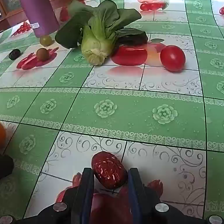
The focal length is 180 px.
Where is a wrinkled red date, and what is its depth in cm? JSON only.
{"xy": [108, 170], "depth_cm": 11.8}
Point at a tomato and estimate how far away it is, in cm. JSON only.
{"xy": [172, 57], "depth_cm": 17.7}
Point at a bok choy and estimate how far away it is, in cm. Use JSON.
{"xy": [97, 31], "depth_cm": 21.2}
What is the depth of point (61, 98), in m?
0.20
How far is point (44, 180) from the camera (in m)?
0.14
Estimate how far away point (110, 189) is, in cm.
12.1
